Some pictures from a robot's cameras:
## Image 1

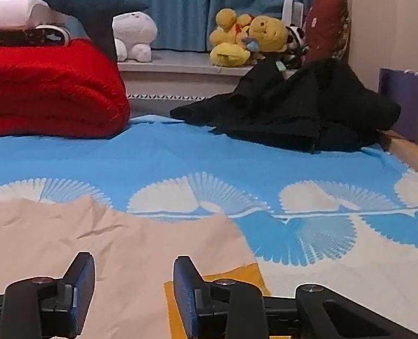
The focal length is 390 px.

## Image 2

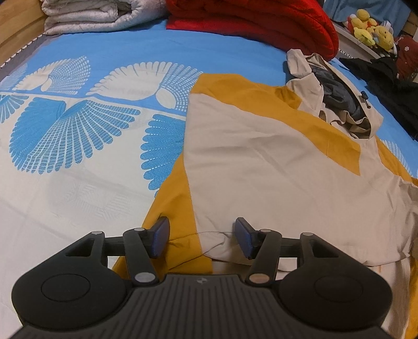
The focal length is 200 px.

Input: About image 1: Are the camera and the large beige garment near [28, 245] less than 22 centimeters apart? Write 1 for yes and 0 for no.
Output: 0
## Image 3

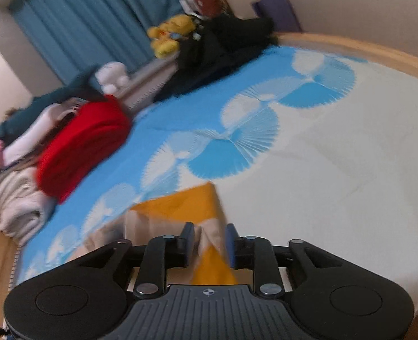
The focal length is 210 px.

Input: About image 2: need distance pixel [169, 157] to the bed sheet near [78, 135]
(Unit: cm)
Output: 14.9 centimeters.
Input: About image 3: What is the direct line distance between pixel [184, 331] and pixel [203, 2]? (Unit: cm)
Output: 157.5 centimeters.
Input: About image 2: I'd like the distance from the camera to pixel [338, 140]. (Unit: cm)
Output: 24.4 centimeters.
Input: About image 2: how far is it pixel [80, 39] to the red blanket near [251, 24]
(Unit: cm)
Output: 55.4 centimeters.
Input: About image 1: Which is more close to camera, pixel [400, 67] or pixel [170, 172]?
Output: Pixel [170, 172].
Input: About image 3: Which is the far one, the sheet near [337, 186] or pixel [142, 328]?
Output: The sheet near [337, 186].
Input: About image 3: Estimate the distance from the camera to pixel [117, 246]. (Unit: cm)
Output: 8.4 centimeters.
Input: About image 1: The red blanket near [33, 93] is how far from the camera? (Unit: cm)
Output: 95.8 centimeters.
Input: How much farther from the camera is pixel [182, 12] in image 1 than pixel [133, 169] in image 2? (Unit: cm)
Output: 185.7 centimeters.
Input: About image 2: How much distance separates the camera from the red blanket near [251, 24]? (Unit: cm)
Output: 45.0 centimeters.
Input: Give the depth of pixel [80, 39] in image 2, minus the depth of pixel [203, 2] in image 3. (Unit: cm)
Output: -66.0 centimeters.
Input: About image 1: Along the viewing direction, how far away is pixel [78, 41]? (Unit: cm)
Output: 115.1 centimeters.
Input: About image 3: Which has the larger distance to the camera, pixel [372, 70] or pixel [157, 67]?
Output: Pixel [157, 67].
